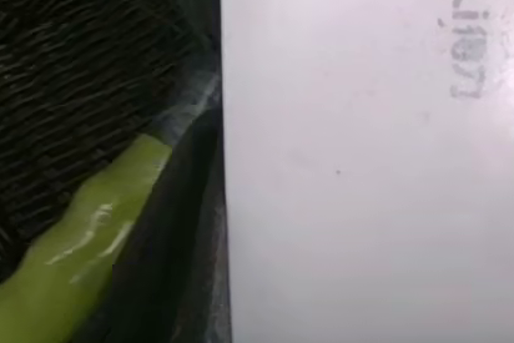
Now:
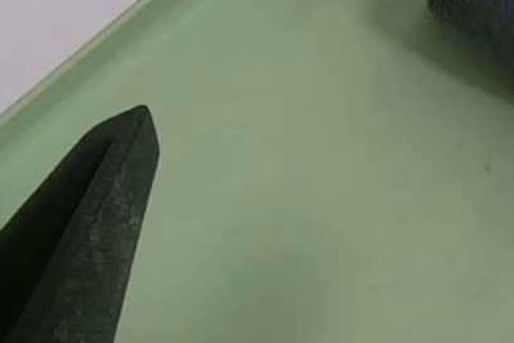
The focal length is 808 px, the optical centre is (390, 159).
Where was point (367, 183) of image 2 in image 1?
out of view
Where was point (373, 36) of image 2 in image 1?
out of view
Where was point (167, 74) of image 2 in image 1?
out of view
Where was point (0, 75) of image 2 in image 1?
out of view
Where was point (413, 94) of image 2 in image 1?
out of view
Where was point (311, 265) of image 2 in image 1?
out of view
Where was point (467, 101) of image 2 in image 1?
out of view
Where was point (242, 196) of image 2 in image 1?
out of view
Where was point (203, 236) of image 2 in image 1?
out of view
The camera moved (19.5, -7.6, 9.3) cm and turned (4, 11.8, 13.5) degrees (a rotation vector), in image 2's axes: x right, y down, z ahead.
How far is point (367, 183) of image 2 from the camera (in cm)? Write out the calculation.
Match in image 1: out of view, so can't triangulate
Depth by eye ≈ 27.1 cm
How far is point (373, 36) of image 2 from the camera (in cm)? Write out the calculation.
Match in image 1: out of view, so can't triangulate
Depth by eye ≈ 28.3 cm
